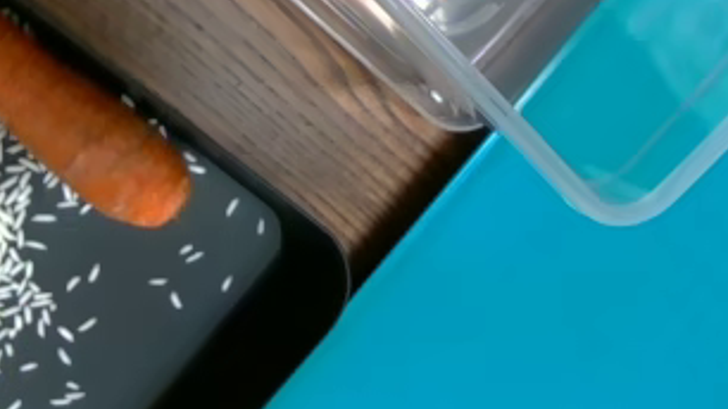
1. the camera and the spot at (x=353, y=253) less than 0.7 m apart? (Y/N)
Y.
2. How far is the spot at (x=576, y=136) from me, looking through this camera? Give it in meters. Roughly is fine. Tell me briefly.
Roughly 0.30 m from the viewpoint.
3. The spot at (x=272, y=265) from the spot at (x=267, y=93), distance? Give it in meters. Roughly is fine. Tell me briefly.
Around 0.06 m, point to point.
